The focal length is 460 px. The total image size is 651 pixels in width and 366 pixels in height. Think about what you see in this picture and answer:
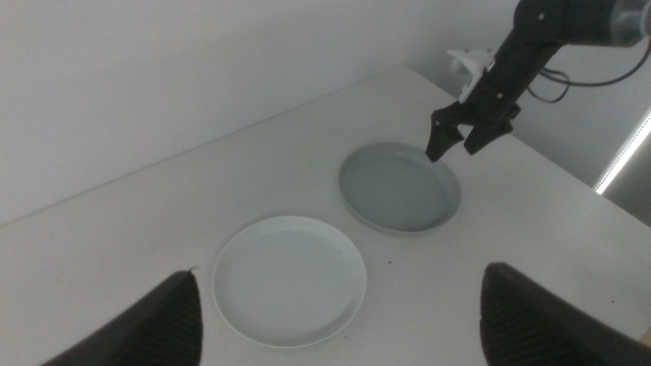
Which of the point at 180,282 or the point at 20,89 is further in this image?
the point at 20,89

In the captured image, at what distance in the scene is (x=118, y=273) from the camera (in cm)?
58.5

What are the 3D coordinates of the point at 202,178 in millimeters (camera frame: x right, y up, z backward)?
(-190, 7, -717)

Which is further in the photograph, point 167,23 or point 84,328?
point 167,23

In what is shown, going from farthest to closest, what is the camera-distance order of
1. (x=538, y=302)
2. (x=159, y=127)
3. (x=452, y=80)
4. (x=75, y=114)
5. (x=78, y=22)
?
1. (x=452, y=80)
2. (x=159, y=127)
3. (x=75, y=114)
4. (x=78, y=22)
5. (x=538, y=302)

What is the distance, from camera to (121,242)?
24.44 inches

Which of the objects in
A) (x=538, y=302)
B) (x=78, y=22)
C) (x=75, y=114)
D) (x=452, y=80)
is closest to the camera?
(x=538, y=302)

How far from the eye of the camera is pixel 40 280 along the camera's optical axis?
569 mm

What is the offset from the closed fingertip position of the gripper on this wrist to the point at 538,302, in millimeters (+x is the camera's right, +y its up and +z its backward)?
(39, 7, 26)

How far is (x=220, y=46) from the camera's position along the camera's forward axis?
0.664 m

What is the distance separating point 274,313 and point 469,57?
1.338ft

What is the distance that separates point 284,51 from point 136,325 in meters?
0.702

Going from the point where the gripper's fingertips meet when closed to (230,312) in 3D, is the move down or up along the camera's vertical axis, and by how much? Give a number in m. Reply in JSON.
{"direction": "down", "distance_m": 0.126}

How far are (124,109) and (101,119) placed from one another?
32 millimetres

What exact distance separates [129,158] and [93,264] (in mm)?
172

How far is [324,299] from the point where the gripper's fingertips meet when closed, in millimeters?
472

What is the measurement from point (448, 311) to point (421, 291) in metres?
0.040

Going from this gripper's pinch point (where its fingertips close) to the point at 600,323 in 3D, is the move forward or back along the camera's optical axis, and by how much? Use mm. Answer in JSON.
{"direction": "back", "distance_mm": 33}

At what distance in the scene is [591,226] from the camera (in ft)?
2.273

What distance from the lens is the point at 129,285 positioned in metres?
0.576

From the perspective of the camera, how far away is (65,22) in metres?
0.517

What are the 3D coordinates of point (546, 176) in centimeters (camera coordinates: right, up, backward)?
(36.4, 1.1, -76.2)

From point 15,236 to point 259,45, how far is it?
1.410ft

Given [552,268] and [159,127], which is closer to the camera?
[552,268]

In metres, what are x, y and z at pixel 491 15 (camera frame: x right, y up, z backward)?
(0.328, 0.330, -0.910)

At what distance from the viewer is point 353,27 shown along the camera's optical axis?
816 mm

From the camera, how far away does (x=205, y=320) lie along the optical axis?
55.0 centimetres
